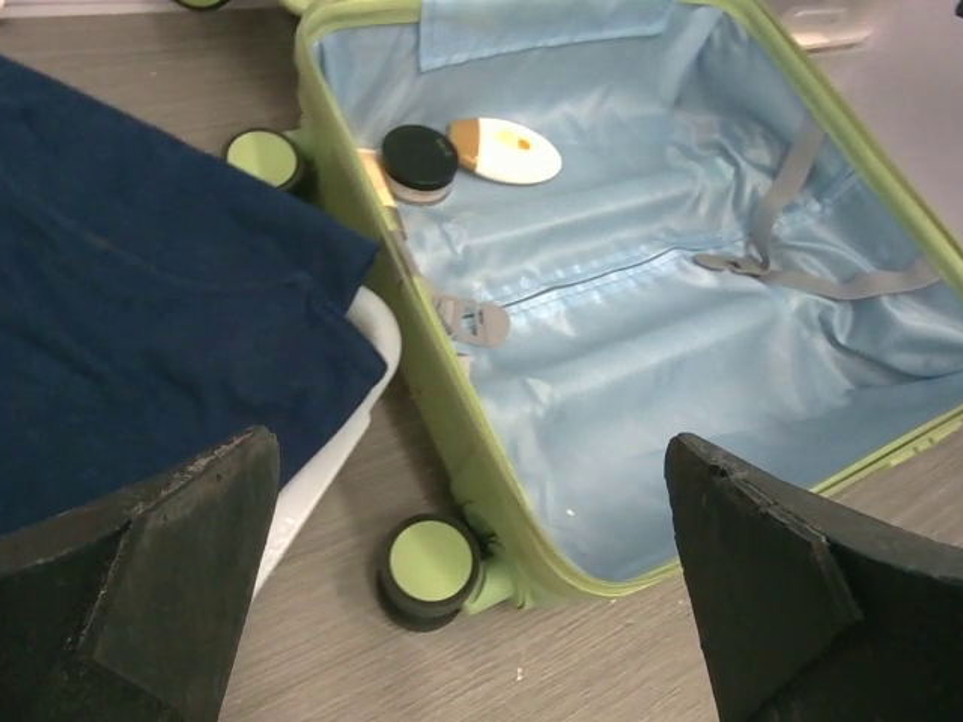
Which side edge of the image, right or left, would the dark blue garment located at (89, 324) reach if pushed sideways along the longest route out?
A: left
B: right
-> B: right
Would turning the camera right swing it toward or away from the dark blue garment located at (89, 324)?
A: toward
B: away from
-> B: away from
